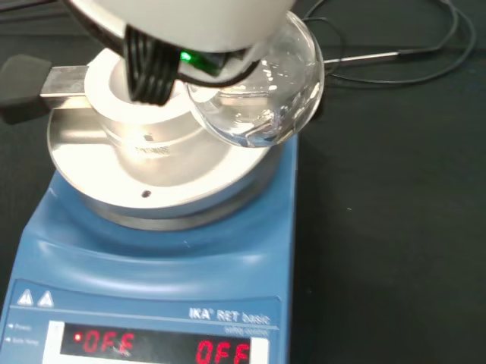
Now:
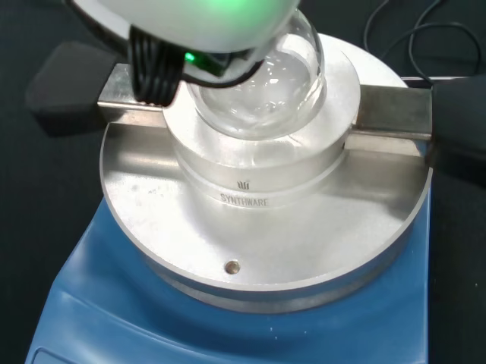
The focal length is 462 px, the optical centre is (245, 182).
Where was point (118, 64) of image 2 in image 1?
[53, 67]
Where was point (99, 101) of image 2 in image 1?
[41, 93]
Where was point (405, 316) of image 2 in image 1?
[276, 219]
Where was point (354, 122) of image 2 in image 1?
hidden
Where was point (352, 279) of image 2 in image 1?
[232, 194]
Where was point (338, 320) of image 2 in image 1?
[231, 228]
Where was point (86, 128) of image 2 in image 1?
[35, 115]
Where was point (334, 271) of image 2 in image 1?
[215, 187]
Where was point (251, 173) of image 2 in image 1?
[152, 127]
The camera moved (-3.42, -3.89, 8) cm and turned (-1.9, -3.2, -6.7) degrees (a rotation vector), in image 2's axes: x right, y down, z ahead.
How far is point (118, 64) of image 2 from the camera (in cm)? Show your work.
Same point in image 1: (53, 67)
Lens distortion: small
Without the rotation = (53, 67) rotated by (1.9, 3.2, 6.7) degrees = (96, 33)
Shift in y = 33 - 64 = -31 px
Pixels from centre = 33 - 182 = -149 px
Depth = (focal length · move down - pixels from centre · move ahead) / shift = (462 · (-3.89) - (-149) · 8) / (-31) = (-1797.18 - (-1192)) / (-31) = -605.18 / (-31) = 19.5 cm
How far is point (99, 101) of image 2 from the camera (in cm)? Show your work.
Same point in image 1: (41, 93)
Lens distortion: small
Without the rotation = (41, 93) rotated by (1.9, 3.2, 6.7) degrees = (82, 58)
Shift in y = 58 - 101 = -43 px
Pixels from centre = 58 - 182 = -124 px
Depth = (focal length · move down - pixels from centre · move ahead) / shift = (462 · (-3.89) - (-124) · 8) / (-43) = (-1797.18 - (-992)) / (-43) = -805.18 / (-43) = 18.7 cm
